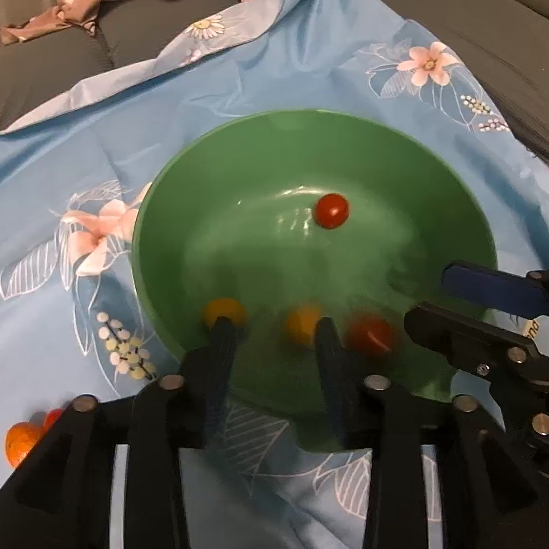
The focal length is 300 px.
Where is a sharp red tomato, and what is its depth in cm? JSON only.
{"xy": [331, 211], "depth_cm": 23.1}
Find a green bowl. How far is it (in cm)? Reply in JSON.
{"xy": [378, 158], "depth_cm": 22.0}
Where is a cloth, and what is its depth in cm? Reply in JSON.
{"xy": [36, 207], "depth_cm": 26.7}
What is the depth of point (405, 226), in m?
0.225
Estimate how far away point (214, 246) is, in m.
0.219
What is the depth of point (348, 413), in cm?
6.9
